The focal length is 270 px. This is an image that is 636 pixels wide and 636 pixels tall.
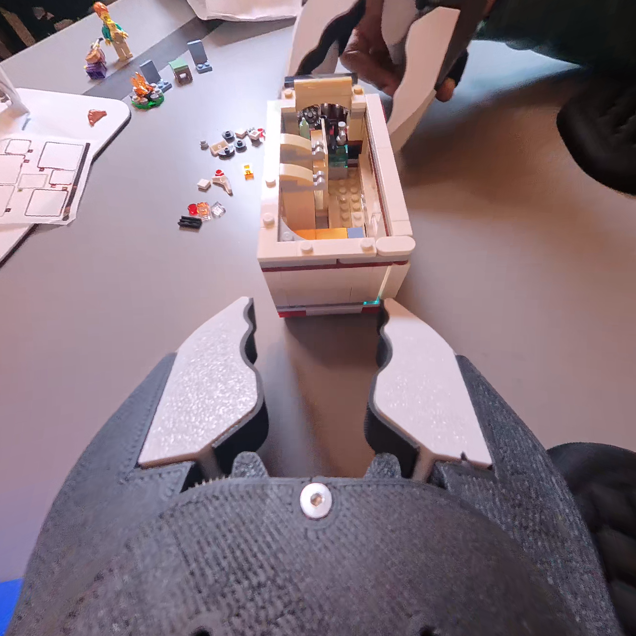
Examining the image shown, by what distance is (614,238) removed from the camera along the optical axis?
18.8cm

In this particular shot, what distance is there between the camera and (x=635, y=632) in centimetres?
9.3

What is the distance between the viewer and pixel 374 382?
0.263 feet

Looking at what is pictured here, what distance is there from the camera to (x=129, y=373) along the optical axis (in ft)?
0.519

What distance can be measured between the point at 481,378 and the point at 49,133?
397 millimetres

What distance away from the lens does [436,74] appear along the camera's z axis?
0.569ft

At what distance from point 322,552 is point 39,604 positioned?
0.044 metres

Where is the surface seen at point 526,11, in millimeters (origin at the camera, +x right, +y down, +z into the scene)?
(167, -245, 213)

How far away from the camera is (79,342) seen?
16.7 centimetres

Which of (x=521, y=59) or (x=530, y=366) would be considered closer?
(x=530, y=366)

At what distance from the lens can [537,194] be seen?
20.7 centimetres

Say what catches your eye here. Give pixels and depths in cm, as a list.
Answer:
- printed sheet [45,179]: 22.0 cm
- brick-built camper van [330,275]: 11.5 cm
- grey table [137,309]: 17.6 cm

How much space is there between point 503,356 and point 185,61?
0.442m

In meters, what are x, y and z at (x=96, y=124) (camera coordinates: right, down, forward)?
(-0.212, -0.186, 0.256)

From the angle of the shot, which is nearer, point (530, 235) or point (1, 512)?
point (1, 512)

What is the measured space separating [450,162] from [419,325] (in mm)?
194

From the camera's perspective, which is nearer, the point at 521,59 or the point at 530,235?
the point at 530,235

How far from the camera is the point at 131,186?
0.738 feet
